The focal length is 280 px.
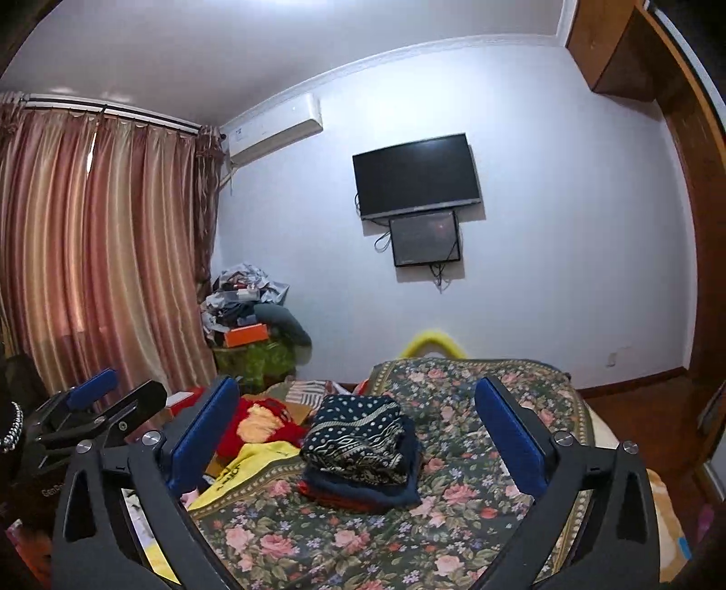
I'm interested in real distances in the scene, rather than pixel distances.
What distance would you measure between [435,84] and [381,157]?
0.671m

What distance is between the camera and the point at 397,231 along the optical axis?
1.566 m

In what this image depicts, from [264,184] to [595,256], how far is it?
2.349 metres

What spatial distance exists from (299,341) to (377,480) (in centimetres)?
158.2

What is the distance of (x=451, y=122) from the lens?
1.394 metres

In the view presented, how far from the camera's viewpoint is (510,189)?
133.5cm

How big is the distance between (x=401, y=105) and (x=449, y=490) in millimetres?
1951

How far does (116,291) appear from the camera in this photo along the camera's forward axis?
125.6cm

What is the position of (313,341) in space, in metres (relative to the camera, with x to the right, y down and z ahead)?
(-0.300, 0.284, 2.000)

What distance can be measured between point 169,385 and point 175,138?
1.966 meters

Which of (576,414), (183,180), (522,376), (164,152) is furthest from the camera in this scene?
(183,180)

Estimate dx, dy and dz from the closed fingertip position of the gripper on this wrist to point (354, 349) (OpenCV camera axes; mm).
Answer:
(-8, 283, 1746)

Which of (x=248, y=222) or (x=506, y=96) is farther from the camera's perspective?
(x=248, y=222)

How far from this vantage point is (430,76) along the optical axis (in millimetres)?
1375

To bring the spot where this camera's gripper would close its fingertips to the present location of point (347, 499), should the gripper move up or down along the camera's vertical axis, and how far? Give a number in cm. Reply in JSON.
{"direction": "down", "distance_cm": 34.1}

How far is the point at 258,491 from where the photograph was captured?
45.6 centimetres

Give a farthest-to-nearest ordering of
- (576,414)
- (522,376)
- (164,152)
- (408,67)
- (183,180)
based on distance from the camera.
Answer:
(183,180) > (164,152) > (408,67) > (522,376) > (576,414)

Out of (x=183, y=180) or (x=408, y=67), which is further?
(x=183, y=180)

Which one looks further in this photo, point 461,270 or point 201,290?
point 201,290

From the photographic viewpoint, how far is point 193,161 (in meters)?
1.943

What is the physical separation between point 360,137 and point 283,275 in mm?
1114

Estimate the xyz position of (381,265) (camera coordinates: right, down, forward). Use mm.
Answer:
(163, -221, 1716)

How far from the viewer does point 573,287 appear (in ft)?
4.134

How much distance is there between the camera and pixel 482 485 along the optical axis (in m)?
0.394

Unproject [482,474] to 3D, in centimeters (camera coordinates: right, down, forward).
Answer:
(23.9, 32.7, 41.9)

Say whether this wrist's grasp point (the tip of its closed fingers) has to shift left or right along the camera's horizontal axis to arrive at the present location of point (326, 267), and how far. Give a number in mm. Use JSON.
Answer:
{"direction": "left", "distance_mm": 193}

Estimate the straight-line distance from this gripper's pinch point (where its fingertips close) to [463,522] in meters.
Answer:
0.410
